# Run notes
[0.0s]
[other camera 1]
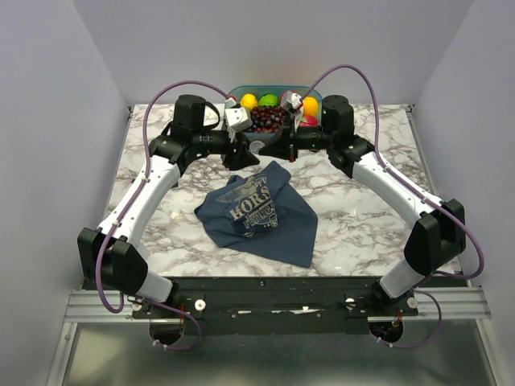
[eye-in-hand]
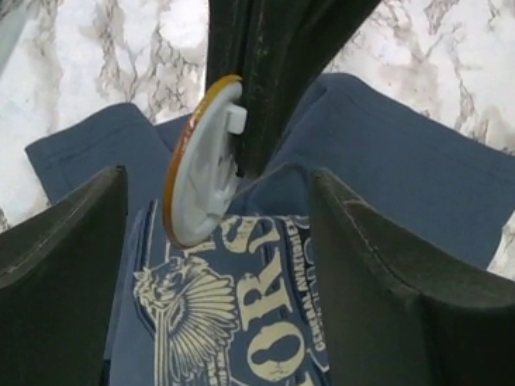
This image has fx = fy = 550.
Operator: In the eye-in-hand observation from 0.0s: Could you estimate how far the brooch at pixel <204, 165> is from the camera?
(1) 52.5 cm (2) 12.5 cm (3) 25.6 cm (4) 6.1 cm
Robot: 2
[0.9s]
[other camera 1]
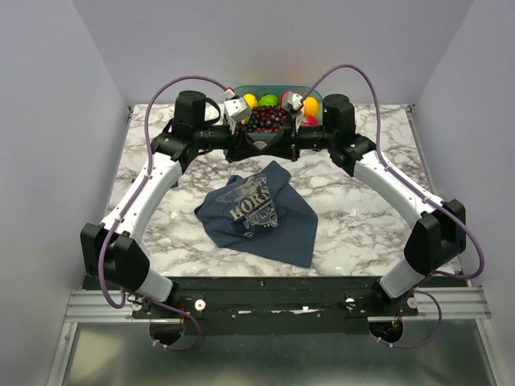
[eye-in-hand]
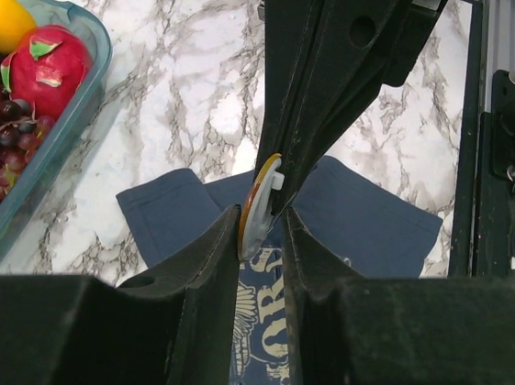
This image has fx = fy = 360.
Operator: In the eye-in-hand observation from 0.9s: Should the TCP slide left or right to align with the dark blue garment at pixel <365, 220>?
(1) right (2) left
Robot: 1
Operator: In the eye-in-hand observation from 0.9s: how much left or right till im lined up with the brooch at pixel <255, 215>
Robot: Left: 0.1 cm.
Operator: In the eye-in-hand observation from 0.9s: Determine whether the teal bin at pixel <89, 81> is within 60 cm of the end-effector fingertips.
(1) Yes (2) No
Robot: 1
